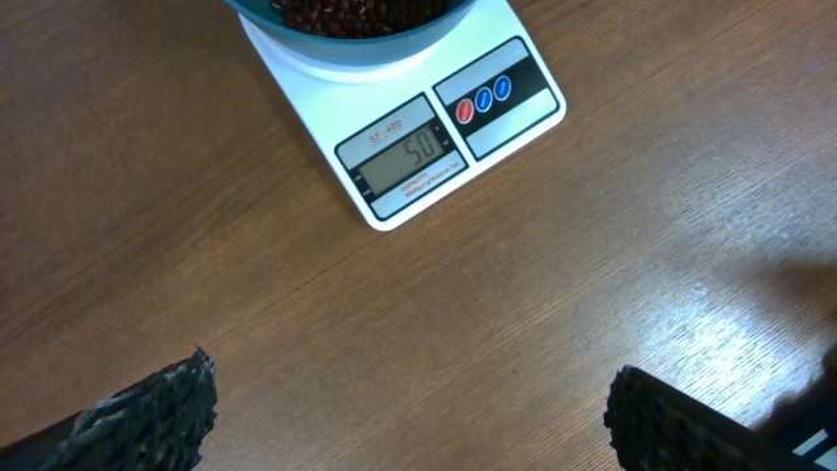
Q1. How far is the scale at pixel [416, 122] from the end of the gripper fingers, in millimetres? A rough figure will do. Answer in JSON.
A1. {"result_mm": 203}

